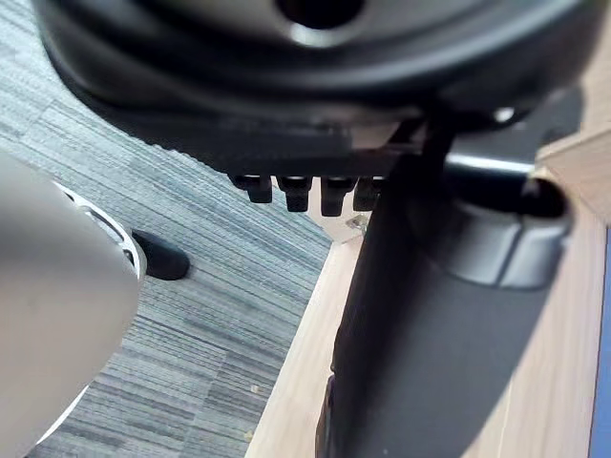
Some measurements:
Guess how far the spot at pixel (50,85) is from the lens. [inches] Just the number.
19.5
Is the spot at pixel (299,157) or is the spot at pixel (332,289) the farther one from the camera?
spot at pixel (332,289)
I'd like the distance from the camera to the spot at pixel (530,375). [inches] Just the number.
8.4
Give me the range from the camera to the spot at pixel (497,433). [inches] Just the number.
8.1
